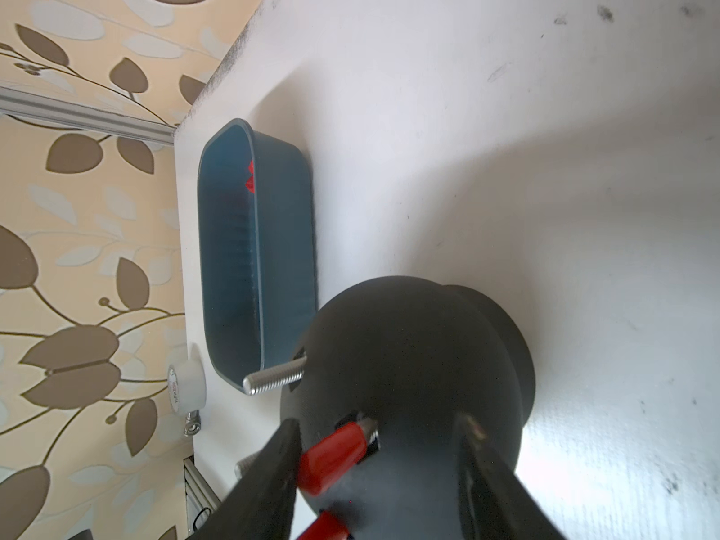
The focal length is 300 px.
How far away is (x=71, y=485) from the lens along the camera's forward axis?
0.641 metres

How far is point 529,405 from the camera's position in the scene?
0.168m

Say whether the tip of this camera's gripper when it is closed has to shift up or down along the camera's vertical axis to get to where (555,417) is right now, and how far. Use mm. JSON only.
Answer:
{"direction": "down", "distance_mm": 26}

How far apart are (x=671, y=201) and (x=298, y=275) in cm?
26.6

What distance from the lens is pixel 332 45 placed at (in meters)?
0.286

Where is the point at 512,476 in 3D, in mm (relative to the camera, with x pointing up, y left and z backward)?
(-47, -37, -72)

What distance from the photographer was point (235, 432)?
522 millimetres

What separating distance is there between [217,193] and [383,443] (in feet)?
1.208

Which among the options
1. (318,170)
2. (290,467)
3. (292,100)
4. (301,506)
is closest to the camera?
(290,467)

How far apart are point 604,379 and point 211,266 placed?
39.8 centimetres

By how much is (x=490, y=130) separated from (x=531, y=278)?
0.086 metres

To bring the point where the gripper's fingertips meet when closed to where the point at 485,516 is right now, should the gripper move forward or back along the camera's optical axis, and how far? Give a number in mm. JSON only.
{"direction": "back", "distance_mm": 21}

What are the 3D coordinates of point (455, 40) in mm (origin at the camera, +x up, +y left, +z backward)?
(140, -62, -192)

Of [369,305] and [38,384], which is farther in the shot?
[38,384]

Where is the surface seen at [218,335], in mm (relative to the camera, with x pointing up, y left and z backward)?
(-77, 177, -393)

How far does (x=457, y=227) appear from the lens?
0.649ft

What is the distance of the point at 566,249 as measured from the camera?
153 mm

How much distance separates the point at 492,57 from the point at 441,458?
0.655ft

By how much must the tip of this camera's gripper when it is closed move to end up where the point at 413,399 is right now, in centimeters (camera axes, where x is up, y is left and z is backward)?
(0.5, -1.5, -1.6)

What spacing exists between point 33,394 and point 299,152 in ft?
2.351

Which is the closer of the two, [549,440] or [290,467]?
[290,467]

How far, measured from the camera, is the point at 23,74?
536 mm

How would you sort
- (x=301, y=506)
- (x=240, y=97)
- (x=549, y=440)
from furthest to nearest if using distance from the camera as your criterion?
(x=240, y=97)
(x=301, y=506)
(x=549, y=440)

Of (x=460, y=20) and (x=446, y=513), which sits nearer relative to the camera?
(x=446, y=513)

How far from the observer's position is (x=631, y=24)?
0.423ft

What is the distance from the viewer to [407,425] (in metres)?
0.109

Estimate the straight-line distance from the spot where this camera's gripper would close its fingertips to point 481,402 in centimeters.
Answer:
4.4
